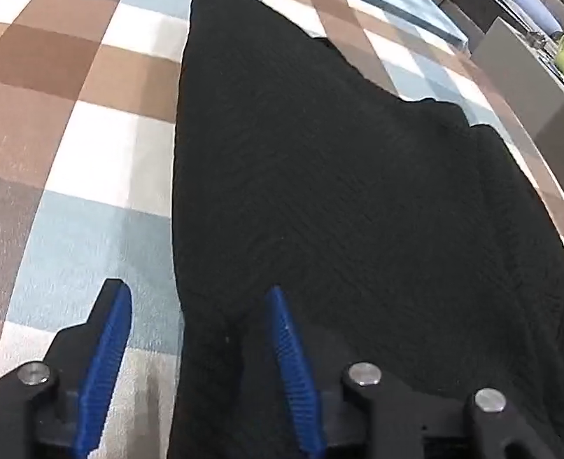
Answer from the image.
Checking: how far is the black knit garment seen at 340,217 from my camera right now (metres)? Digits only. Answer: 0.220
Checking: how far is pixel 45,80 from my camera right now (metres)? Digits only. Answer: 0.204
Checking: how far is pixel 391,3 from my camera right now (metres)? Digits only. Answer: 1.036
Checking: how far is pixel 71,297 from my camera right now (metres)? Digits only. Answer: 0.150
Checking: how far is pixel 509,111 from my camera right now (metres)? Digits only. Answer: 0.563
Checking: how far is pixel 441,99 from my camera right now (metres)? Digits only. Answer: 0.446
